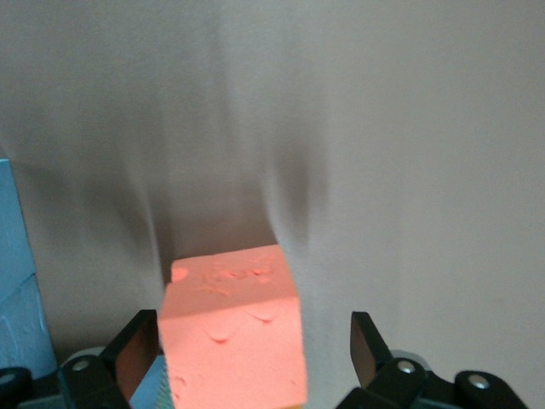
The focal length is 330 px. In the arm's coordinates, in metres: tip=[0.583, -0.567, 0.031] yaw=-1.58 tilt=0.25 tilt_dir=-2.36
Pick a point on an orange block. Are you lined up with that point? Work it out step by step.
Orange block: pixel (230, 319)
Going straight down, the gripper lands at: (254, 333)
Offset right in the image ≈ -0.011 m
Offset up in the image ≈ 0.024 m
Image right, in the arm's axes = (cos(yaw), sin(yaw)) = (cos(-1.58), sin(-1.58)) = (-0.009, -1.000)
Image up, in the arm's axes = (-sin(yaw), cos(yaw)) = (1.000, -0.009)
Move = offset right × image right + offset up × image up = -0.011 × (-0.009, -1.000) + 0.024 × (1.000, -0.009) = (0.024, 0.011) m
Target = tip + move = (0.583, -0.567) + (0.024, 0.011) = (0.607, -0.556) m
Distance to move = √(0.024² + 0.011²) = 0.026 m
Lined up (within 0.02 m)? 0.026 ≥ 0.02, so no
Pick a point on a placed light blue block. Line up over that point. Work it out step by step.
Placed light blue block: pixel (25, 341)
Going straight down, the gripper lands at: (254, 333)
Offset right in the image ≈ -0.116 m
Offset up in the image ≈ -0.006 m
Image right, in the arm's axes = (cos(yaw), sin(yaw)) = (cos(-1.58), sin(-1.58)) = (-0.009, -1.000)
Image up, in the arm's axes = (-sin(yaw), cos(yaw)) = (1.000, -0.009)
Move = offset right × image right + offset up × image up = -0.116 × (-0.009, -1.000) + (-0.006) × (1.000, -0.009) = (-0.005, 0.116) m
Target = tip + move = (0.583, -0.567) + (-0.005, 0.116) = (0.578, -0.451) m
Distance to move = √((-0.005)² + 0.116²) = 0.116 m
Lined up already (within 0.02 m)? 0.116 ≥ 0.02, so no
